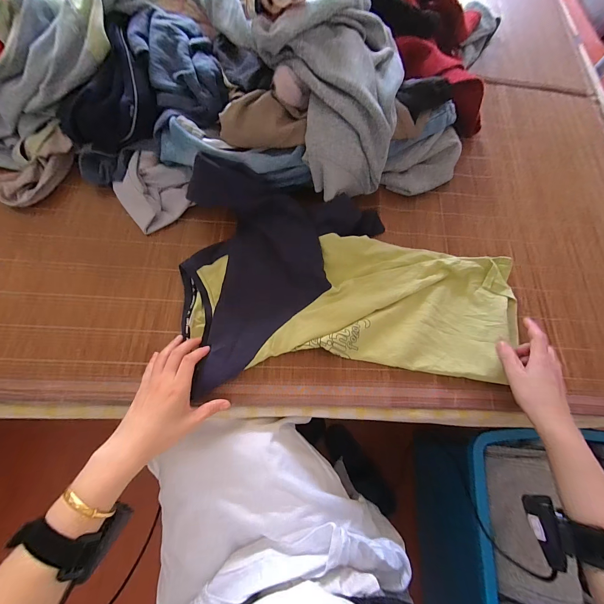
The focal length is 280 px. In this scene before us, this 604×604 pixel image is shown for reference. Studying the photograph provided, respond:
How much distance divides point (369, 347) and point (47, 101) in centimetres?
63.1

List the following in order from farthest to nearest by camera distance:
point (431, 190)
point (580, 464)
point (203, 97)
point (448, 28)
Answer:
point (448, 28) → point (431, 190) → point (203, 97) → point (580, 464)

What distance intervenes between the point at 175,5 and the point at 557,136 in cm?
79.7

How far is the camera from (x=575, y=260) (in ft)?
1.703

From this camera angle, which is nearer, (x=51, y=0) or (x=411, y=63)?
(x=51, y=0)

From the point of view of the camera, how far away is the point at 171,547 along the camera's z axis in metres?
0.391

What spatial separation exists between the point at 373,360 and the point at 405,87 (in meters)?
0.446

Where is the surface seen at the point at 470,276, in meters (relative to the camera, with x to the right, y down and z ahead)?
(0.290, -0.043, 0.474)

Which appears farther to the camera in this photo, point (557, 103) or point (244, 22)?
point (557, 103)

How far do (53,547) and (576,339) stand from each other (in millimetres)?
744

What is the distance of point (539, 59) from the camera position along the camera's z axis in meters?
0.671

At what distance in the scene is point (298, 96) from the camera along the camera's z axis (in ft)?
1.324

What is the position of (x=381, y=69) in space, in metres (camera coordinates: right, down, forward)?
(0.127, -0.371, 0.441)

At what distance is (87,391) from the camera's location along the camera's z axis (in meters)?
0.385

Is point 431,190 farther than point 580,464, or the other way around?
point 431,190

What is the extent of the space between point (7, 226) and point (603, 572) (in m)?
0.911

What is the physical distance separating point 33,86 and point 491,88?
2.890ft

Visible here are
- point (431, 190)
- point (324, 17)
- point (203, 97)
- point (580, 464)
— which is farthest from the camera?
point (431, 190)

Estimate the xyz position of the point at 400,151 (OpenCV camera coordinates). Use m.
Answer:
(0.178, -0.272, 0.497)

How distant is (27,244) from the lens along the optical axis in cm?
44.7

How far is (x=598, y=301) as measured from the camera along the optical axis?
0.492 meters

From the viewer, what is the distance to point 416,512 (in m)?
0.758

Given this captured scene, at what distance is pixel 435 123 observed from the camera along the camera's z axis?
1.629 ft
